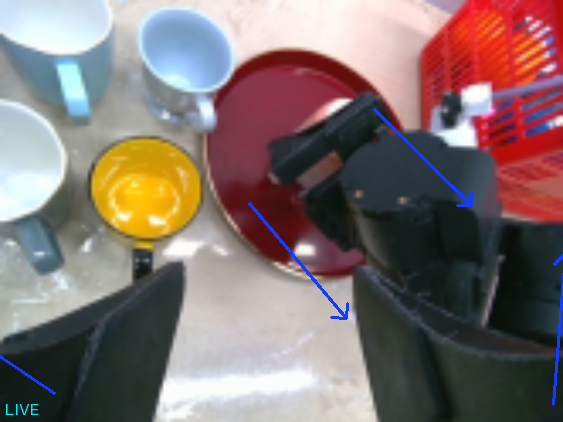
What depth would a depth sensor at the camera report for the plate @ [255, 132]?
Roughly 16.6 inches

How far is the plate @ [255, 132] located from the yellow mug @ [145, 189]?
Roughly 6.1 inches

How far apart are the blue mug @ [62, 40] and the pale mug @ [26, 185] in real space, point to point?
Roughly 5.3 inches

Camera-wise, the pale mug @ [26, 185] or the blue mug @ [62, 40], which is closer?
The blue mug

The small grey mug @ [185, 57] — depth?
Roughly 13.7 inches

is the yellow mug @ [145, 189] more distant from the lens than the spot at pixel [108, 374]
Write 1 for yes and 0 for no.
1

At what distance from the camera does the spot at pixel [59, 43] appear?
Roughly 10.3 inches

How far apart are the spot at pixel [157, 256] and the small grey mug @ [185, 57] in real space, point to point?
Roughly 8.1 inches

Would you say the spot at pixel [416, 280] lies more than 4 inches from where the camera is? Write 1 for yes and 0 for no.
1

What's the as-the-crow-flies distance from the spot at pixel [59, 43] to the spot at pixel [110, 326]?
Roughly 10.8 inches

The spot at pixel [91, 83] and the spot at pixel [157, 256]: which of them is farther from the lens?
The spot at pixel [157, 256]

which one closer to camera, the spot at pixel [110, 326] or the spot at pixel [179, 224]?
The spot at pixel [110, 326]

